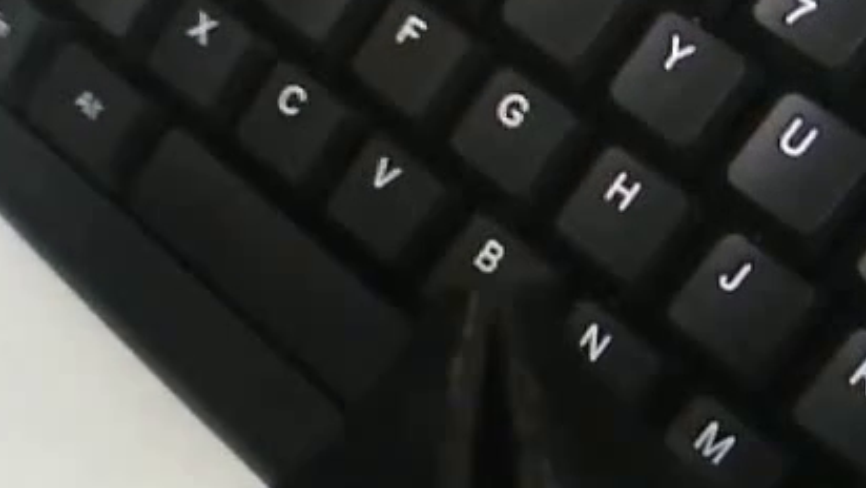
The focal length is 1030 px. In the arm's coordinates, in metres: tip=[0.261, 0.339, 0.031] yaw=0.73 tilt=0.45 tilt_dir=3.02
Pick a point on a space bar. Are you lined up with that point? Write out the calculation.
Space bar: pixel (259, 247)
Where the gripper would land: (539, 370)
Offset right in the picture ~ -0.045 m
Offset up in the picture ~ 0.015 m
Picture right, in the arm's axes = (cos(yaw), sin(yaw)) = (cos(0.73), sin(0.73)) = (0.745, 0.667)
Picture up, in the arm's axes = (-sin(yaw), cos(yaw)) = (-0.667, 0.745)
Move = offset right * picture right + offset up * picture up = -0.045 * (0.745, 0.667) + 0.015 * (-0.667, 0.745) = (-0.044, -0.019) m
New position = tip + move = (0.261, 0.339) + (-0.044, -0.019) = (0.217, 0.320) m
Length of the move = sqrt((-0.044)**2 + (-0.019)**2) = 0.048 m
Lined up (within 0.02 m)? 0.048 >= 0.02, so no
